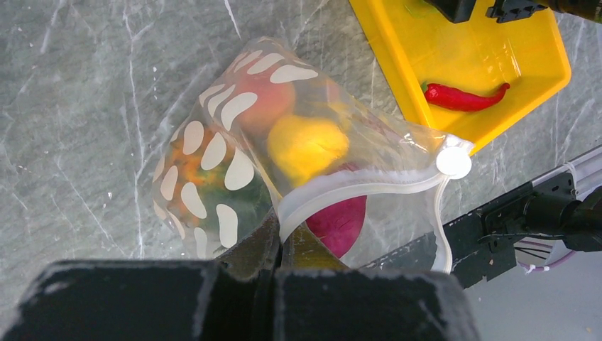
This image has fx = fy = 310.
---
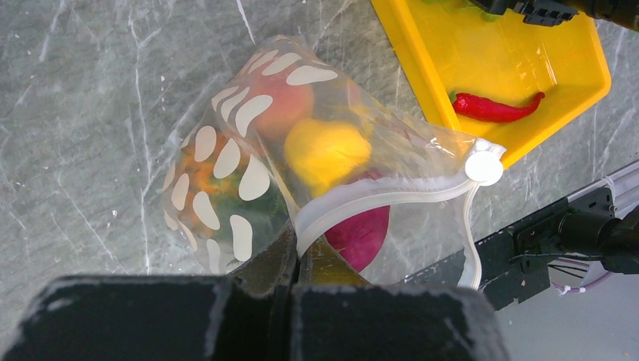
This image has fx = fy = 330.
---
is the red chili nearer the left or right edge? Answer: right
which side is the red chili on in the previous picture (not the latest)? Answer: right
